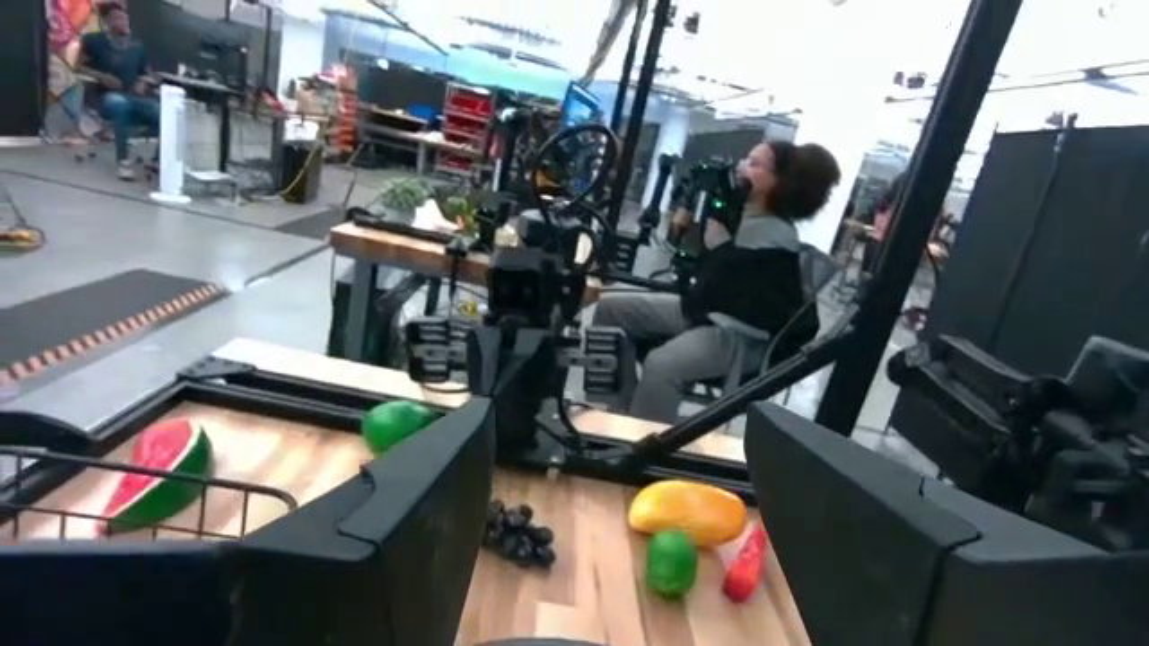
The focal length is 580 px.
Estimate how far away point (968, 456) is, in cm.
75.0
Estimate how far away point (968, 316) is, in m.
2.75
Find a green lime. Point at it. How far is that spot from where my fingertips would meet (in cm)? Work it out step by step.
Where the fingertips would meet: at (632, 429), depth: about 11.0 cm
Green lime: at (672, 553), depth: about 52.4 cm
Ahead = object depth - fingertip depth = 52.4 - 11.0 = 41.4 cm
Right of the fingertips: about 7.5 cm
Down from the fingertips: about 18.5 cm
Distance = sqrt(ahead^2 + right^2 + down^2) = sqrt(41.4^2 + 7.5^2 + 18.5^2) = 46.0 cm
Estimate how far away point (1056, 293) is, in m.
2.28
